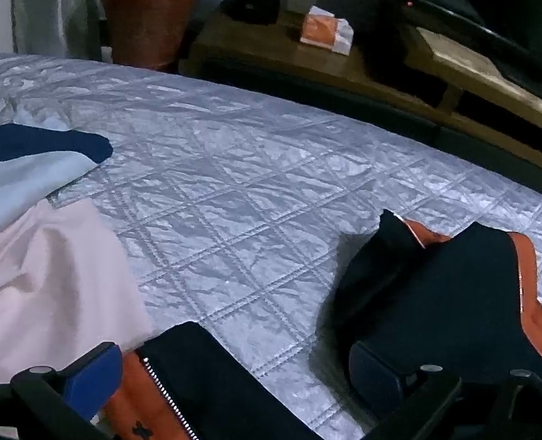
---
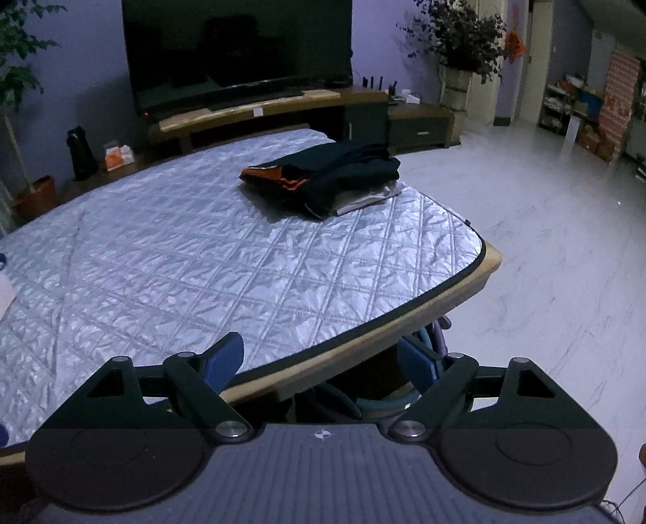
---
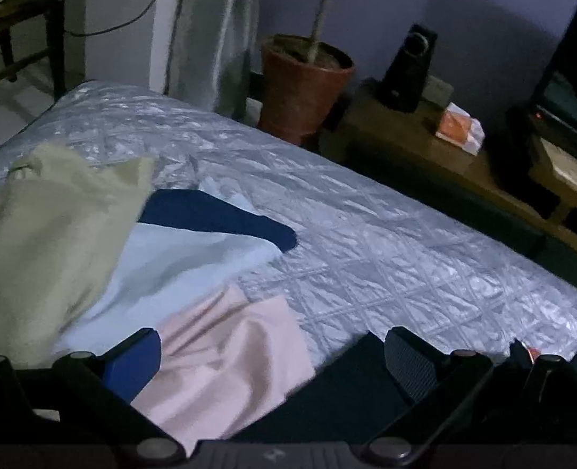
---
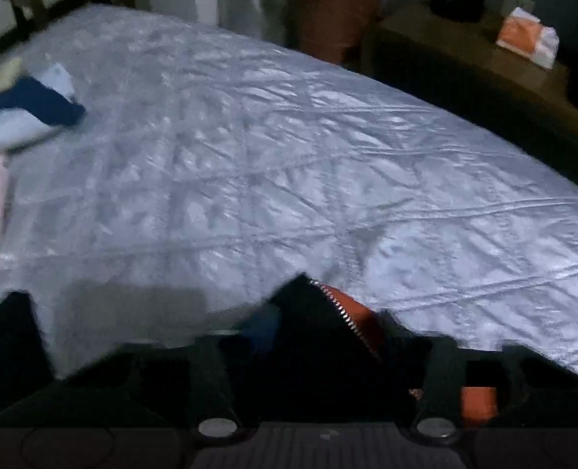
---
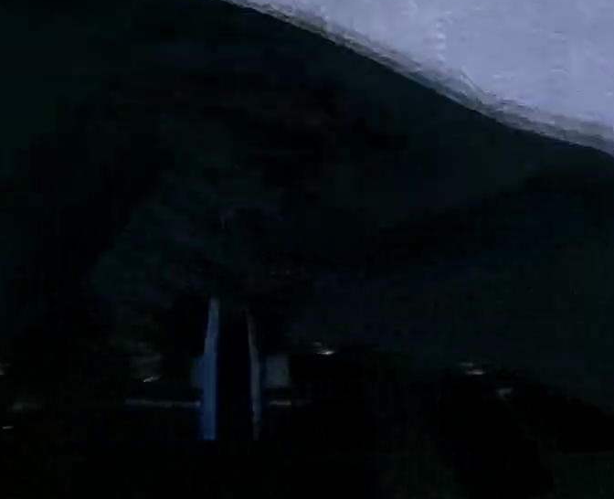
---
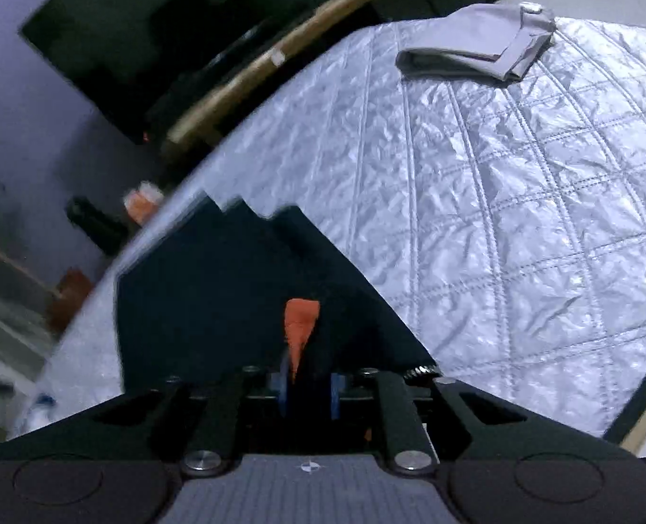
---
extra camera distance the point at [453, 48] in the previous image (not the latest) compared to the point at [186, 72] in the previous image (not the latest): 4.7 cm.
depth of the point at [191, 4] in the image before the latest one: 29.4 cm.
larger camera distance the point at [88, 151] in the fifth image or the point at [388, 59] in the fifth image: The point at [388, 59] in the fifth image.
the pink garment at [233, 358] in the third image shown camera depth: 27.7 cm.
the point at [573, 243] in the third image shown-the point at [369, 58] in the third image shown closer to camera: The point at [573, 243] in the third image shown.
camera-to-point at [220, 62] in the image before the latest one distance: 26.8 cm.
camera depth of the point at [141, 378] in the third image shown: 11.6 cm.
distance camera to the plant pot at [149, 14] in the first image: 80.9 cm.
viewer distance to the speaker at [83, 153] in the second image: 94.6 cm.
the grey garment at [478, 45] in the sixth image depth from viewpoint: 28.5 cm.
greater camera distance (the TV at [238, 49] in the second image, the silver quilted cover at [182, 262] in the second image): The TV.
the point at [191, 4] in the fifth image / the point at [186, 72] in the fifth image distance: 5.2 cm.
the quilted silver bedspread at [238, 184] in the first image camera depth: 37.7 cm.
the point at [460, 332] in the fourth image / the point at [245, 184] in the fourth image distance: 14.6 cm.
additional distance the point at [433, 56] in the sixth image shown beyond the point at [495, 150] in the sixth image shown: 9.8 cm.
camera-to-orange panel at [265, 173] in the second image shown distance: 47.4 cm.
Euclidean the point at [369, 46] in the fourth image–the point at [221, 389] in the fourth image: 77.9 cm.
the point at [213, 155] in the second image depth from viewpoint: 68.3 cm.
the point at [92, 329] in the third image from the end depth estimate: 17.1 cm.
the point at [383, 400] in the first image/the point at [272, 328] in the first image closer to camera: The point at [383, 400] in the first image.
